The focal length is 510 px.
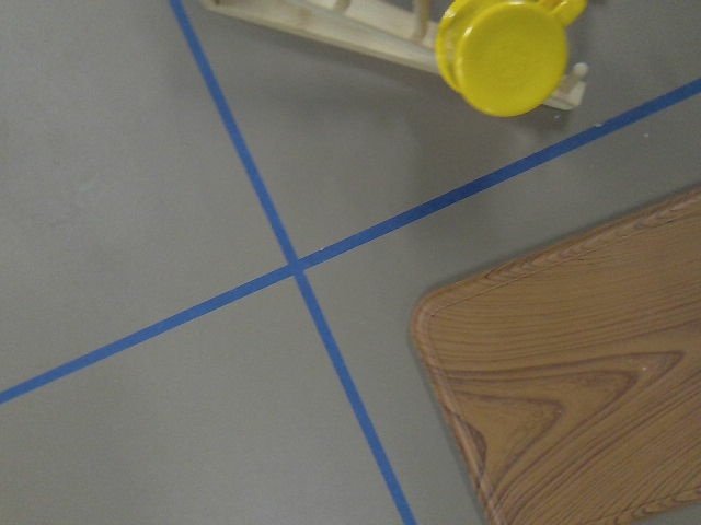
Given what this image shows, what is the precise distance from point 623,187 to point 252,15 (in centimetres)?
32.8

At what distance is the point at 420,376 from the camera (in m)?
0.419

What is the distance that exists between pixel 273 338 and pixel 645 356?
0.294 m

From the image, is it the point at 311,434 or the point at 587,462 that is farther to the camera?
the point at 311,434

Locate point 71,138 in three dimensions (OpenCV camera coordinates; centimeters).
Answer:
(-25.2, -11.4, 45.8)

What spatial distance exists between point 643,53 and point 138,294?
0.459 m

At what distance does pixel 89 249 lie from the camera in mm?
458

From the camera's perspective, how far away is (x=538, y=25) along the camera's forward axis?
0.965 ft

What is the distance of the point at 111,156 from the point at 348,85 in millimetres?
220

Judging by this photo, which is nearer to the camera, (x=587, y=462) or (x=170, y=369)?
(x=587, y=462)

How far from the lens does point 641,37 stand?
38.8cm

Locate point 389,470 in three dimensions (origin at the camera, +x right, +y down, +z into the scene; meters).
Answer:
(0.032, 0.172, 0.424)

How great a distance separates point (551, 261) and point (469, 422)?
0.141 meters

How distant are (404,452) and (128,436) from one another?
247 millimetres

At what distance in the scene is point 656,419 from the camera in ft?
1.257

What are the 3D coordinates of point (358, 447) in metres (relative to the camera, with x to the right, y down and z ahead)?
(0.007, 0.154, 0.427)

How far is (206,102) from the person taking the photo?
1.440 ft

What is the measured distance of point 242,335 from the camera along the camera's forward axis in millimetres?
440

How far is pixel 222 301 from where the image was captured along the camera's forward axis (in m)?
0.441

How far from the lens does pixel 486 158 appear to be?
407 millimetres

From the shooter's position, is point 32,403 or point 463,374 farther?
point 32,403
